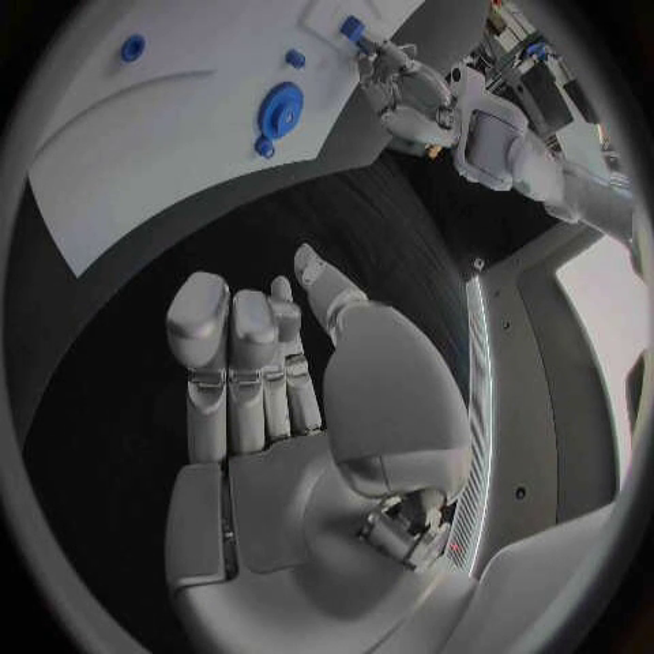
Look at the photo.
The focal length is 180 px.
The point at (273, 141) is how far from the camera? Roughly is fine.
The depth at the point at (273, 141) is 19 cm.
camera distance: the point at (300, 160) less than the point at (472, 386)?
Yes
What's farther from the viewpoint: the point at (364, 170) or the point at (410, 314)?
Depth comparison of the point at (364, 170) and the point at (410, 314): the farther is the point at (364, 170).
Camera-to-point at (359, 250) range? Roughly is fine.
The point at (359, 250) lies at roughly 103 cm from the camera.
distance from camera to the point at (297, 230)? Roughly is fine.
The photo places the point at (297, 230) at a depth of 83 cm.
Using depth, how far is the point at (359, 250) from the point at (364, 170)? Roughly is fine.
The distance of the point at (359, 250) from the point at (364, 170) is about 90 cm.
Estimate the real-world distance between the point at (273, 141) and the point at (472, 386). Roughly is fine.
As the crow flies, the point at (273, 141) to the point at (472, 386) is 196 cm.
